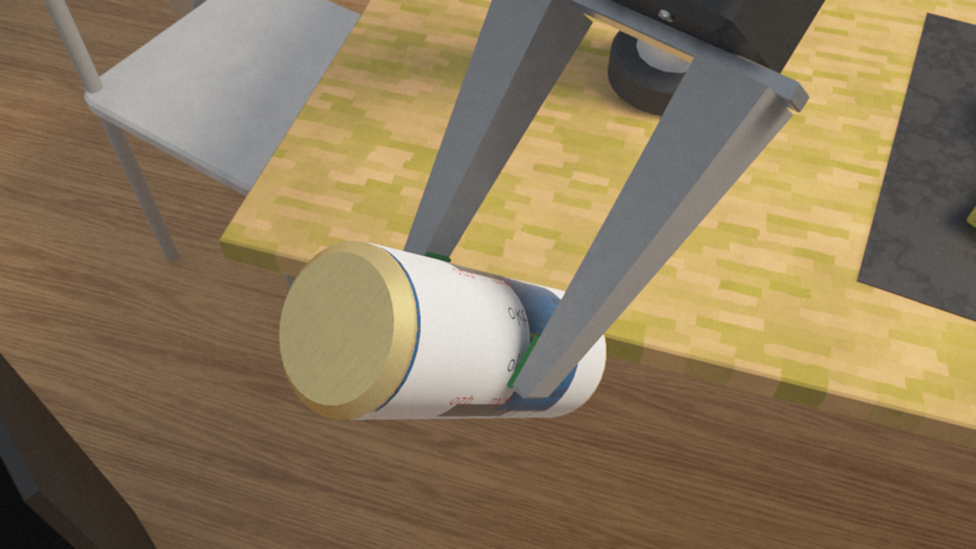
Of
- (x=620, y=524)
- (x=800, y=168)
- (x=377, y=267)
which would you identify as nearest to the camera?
(x=377, y=267)

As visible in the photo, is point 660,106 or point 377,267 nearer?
point 377,267

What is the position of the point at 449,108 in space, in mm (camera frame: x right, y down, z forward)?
(-35, -152, 788)

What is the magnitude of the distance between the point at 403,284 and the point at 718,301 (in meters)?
0.462

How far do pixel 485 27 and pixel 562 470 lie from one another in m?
1.303

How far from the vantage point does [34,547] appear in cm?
117.9

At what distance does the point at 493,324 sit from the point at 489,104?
8.0cm

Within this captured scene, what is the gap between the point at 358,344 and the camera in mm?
245

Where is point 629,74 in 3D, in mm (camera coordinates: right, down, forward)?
(127, -179, 768)

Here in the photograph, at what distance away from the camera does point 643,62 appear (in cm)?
77.4

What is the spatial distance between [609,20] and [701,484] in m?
1.346

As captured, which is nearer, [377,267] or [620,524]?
[377,267]

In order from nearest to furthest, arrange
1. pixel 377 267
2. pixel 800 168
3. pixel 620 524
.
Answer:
pixel 377 267, pixel 800 168, pixel 620 524

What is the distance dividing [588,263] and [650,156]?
0.126 ft

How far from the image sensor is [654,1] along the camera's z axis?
0.256m

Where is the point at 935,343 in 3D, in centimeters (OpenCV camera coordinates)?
(33.3, 5.1, 63.7)

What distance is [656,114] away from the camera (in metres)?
0.779

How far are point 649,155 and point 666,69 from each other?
0.534 metres

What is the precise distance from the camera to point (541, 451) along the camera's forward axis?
154.5 cm

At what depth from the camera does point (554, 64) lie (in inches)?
12.13

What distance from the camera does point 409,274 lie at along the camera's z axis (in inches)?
9.73

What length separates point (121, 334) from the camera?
169.0 centimetres
